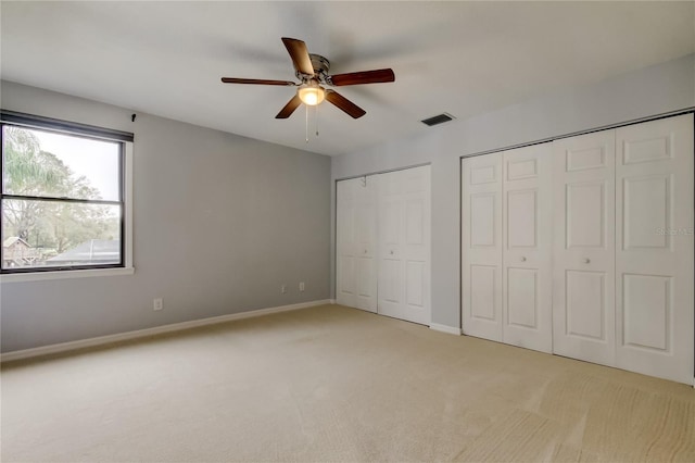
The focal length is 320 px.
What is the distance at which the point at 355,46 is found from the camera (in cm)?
229

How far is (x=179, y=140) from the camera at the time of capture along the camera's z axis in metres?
3.83

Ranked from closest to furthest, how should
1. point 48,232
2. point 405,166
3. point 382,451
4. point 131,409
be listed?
1. point 382,451
2. point 131,409
3. point 48,232
4. point 405,166

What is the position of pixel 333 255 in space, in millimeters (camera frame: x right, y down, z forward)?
(-232, 418, 5391)

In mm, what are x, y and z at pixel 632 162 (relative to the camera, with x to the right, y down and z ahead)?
(2413, -584, 2668)

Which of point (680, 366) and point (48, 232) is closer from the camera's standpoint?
point (680, 366)

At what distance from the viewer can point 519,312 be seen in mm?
3305

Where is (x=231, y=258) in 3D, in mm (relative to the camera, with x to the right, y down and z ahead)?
(-1568, 361, 4273)

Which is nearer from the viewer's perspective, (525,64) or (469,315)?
(525,64)

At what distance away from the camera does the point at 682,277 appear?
2.44 meters

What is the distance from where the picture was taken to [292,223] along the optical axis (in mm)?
4934

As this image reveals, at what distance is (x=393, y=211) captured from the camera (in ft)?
15.0

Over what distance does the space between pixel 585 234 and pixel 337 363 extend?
8.42 feet

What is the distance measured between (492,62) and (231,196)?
11.0ft

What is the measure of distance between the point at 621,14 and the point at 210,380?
3.79 m

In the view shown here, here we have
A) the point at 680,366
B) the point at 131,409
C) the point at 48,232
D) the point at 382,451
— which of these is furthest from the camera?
the point at 48,232

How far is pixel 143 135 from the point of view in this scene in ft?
11.7

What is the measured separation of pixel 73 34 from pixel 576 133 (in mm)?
4137

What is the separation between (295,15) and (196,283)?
3.23m

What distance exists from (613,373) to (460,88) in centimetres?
279

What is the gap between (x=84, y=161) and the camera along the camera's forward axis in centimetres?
330

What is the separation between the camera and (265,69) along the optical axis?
2609mm

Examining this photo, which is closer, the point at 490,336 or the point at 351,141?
the point at 490,336
